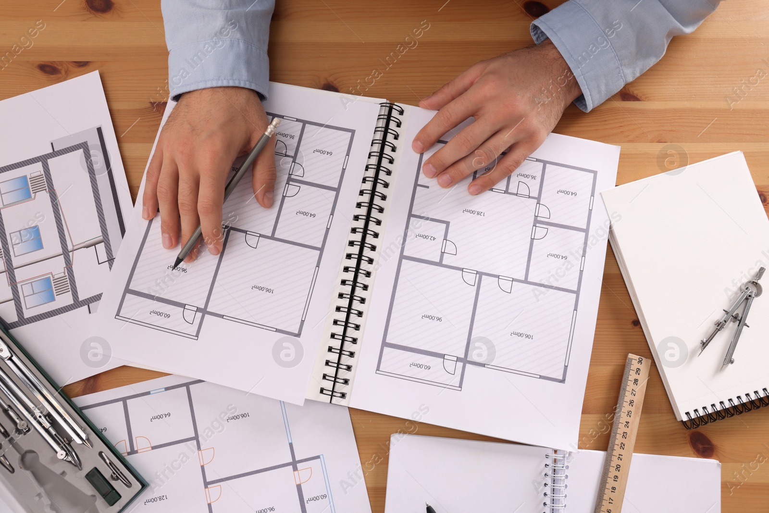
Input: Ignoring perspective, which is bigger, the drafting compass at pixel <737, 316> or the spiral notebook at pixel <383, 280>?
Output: The spiral notebook
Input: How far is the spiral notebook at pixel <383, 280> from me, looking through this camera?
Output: Roughly 49.2 cm
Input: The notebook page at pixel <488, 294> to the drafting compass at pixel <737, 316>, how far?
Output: Roughly 22.8 cm
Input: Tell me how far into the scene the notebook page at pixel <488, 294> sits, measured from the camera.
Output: Roughly 48.8 cm
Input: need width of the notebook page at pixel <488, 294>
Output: Roughly 21.3 cm
